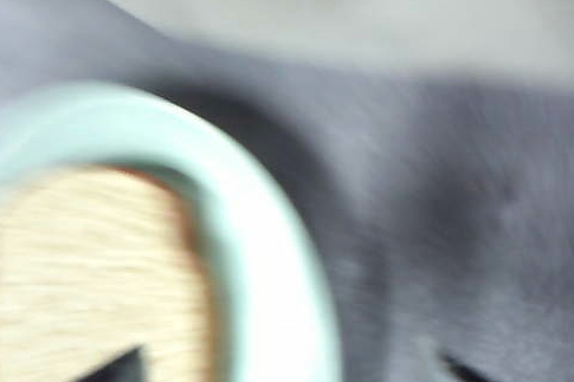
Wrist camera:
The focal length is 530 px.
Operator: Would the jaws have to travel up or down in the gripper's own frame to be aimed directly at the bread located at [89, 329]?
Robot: down
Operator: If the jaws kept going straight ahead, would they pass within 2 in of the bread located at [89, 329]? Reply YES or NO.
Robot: NO
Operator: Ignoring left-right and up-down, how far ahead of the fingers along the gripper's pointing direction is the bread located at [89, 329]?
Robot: approx. 6.1 cm
